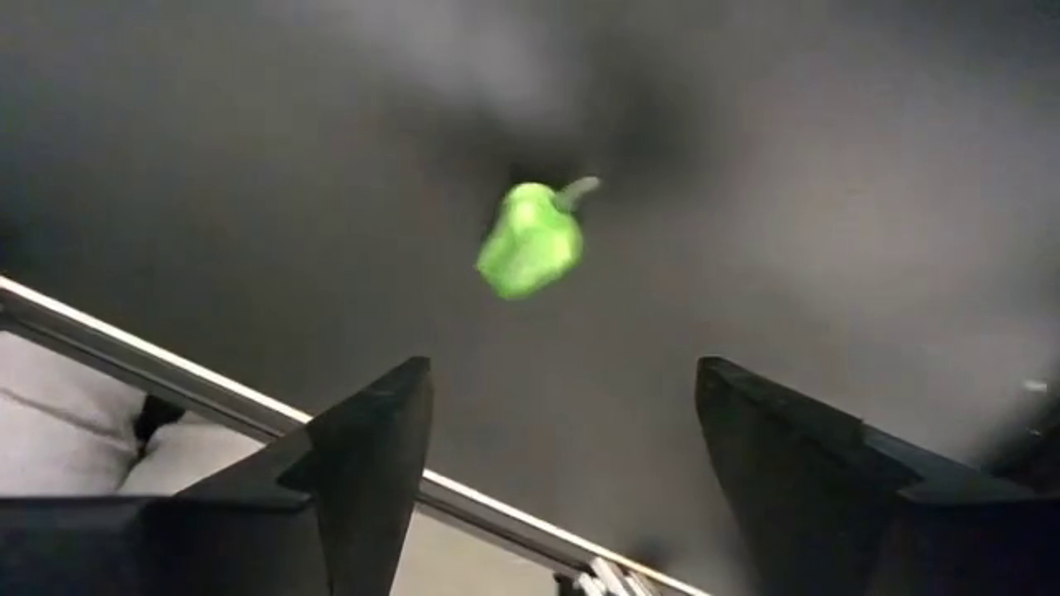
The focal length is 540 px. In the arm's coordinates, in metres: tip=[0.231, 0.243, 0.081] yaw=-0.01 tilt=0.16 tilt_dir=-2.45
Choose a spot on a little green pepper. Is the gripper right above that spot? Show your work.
Little green pepper: pixel (530, 244)
Spot straight below the gripper: (589, 234)
Error right in the image ≈ -0.017 m
Error up in the image ≈ 0.006 m
Image right, in the arm's axes = (cos(yaw), sin(yaw)) = (cos(-0.01), sin(-0.01)) = (1.000, -0.010)
Image up, in the arm's axes = (-sin(yaw), cos(yaw)) = (0.010, 1.000)
Move = error right × image right + error up × image up = -0.017 × (1.000, -0.010) + 0.006 × (0.010, 1.000) = (-0.017, 0.006) m
Target = tip + move = (0.231, 0.243) + (-0.017, 0.006) = (0.214, 0.249) m
Length of the move = √((-0.017)² + 0.006²) = 0.018 m
Lined up (within 0.02 m)? 0.018 < 0.02, so yes
